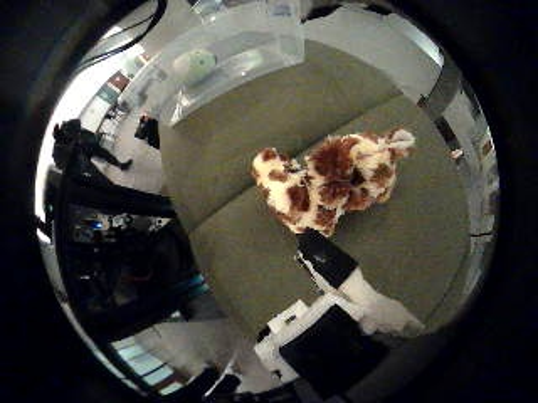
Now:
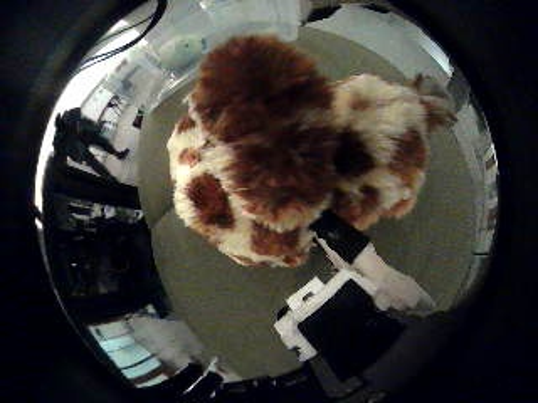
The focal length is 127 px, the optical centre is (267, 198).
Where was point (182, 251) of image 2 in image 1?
[232, 244]
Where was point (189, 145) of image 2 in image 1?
[274, 169]
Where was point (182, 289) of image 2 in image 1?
[230, 279]
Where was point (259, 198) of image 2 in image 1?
[325, 195]
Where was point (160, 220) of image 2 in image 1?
[204, 223]
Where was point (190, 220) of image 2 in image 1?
[287, 209]
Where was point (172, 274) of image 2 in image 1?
[219, 268]
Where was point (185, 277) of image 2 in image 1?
[235, 267]
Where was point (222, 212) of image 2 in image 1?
[305, 203]
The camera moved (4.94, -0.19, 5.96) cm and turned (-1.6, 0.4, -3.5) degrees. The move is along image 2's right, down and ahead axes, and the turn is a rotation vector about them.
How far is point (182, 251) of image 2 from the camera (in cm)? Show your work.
Match in image 1: (232, 244)
Lens distortion: too large to triangulate
Depth ≈ 14.1 cm
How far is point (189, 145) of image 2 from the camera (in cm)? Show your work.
Match in image 1: (274, 169)
Lens distortion: too large to triangulate
Depth ≈ 5.8 cm
